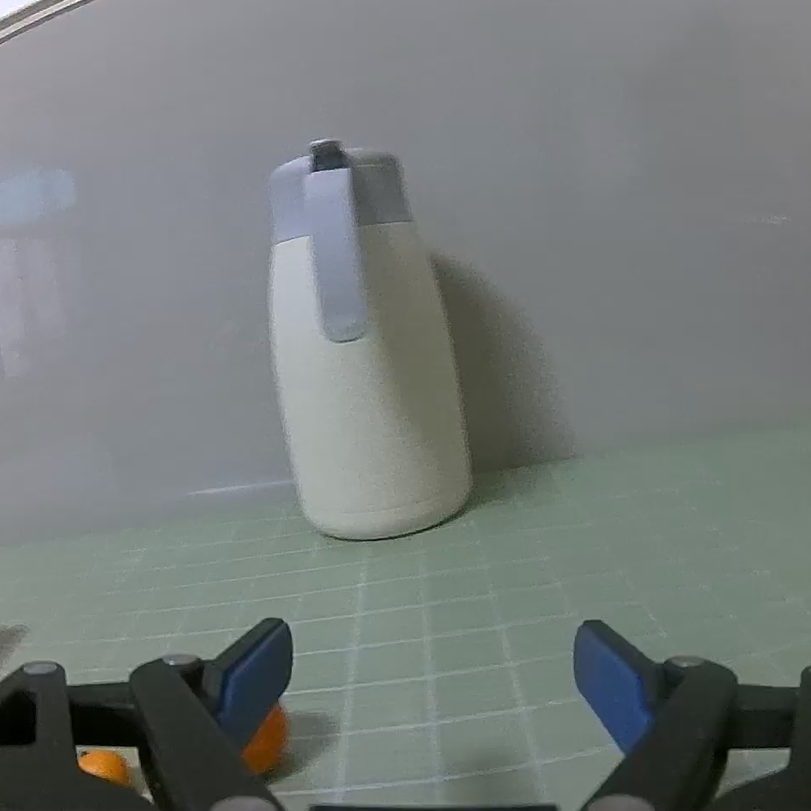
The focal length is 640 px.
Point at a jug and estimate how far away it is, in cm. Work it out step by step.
Pixel: (366, 378)
Edge pixels: (272, 353), (446, 322)
Size in the image = sqrt((446 - 272)^2 + (353 - 322)^2) = 177 px
True size ≈ 12.2 cm
Depth = focal length * true size / size in the image = 640 * 12.2 / 177 = 44.1 cm
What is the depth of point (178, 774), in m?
0.062
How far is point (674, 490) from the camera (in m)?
0.447
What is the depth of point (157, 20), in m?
0.441
